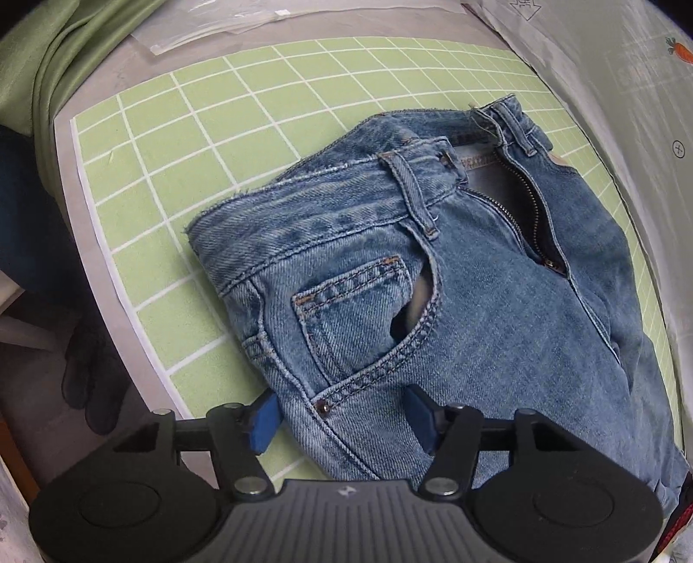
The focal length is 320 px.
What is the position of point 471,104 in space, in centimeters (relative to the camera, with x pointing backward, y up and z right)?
(-27.0, 22.2, 13.5)

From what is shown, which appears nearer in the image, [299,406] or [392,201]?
[299,406]

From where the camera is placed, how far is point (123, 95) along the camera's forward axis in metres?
0.160

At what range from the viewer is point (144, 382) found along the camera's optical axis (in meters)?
0.140

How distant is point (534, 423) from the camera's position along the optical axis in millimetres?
82

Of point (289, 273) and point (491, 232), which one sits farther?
point (491, 232)

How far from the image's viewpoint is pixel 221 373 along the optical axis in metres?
0.153

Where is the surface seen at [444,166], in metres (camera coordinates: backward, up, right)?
(-0.184, 0.094, 0.064)

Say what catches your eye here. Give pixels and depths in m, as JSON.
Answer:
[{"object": "jeans", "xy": [433, 277], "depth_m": 0.166}, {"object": "green grid mat", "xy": [195, 143], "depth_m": 0.171}]

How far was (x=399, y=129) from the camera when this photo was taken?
0.179 metres

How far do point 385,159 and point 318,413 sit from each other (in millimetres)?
136

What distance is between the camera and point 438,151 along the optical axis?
183mm

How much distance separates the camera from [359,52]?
23.8cm

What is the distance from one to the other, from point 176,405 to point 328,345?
0.083 metres

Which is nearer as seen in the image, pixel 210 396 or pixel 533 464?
pixel 533 464

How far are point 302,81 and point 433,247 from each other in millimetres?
175

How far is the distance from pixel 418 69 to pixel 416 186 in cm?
20.7

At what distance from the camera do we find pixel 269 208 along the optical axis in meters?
0.141
